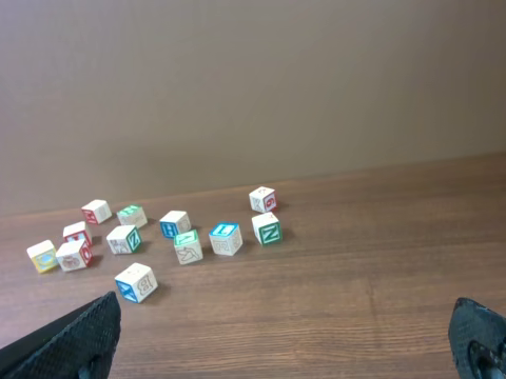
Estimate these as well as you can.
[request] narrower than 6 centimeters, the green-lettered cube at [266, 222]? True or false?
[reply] true
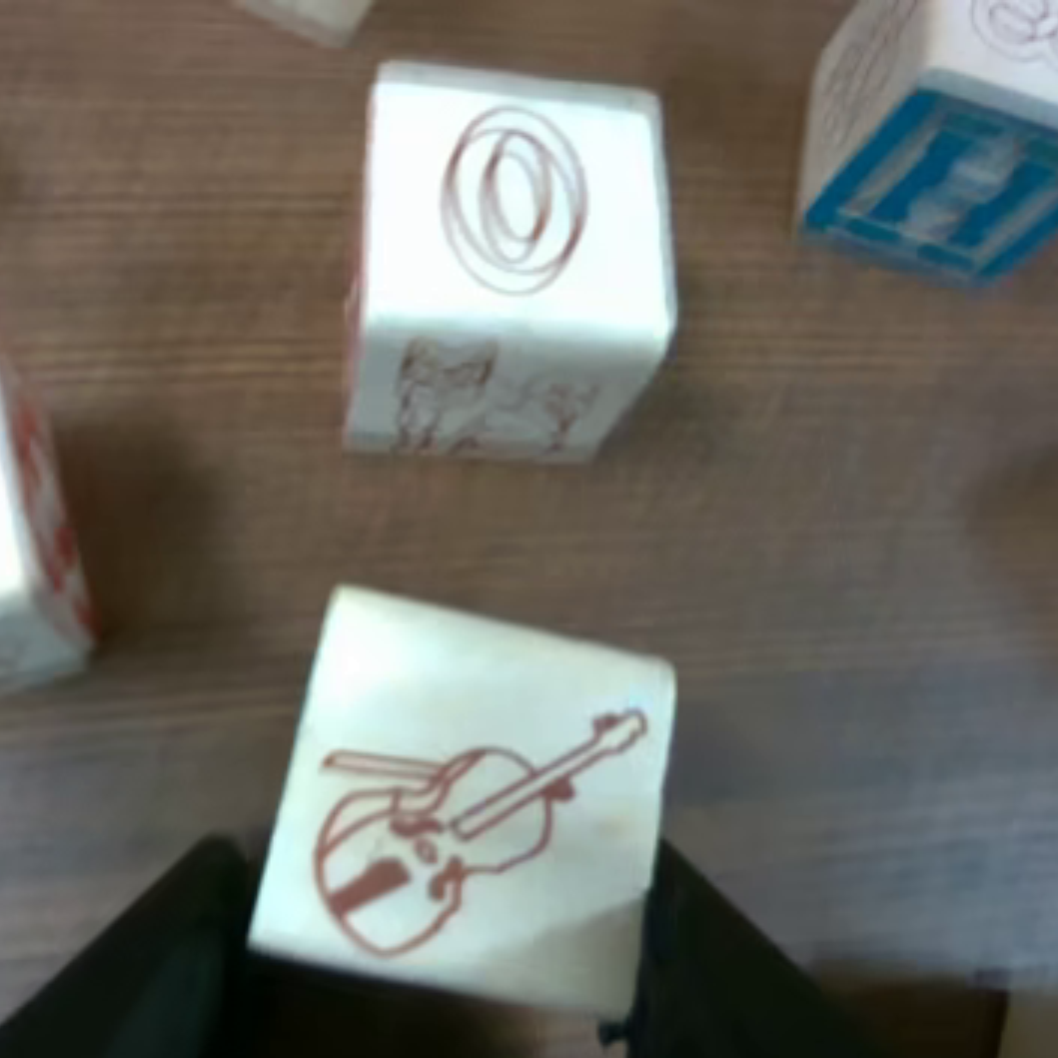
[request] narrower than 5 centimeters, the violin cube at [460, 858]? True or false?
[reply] true
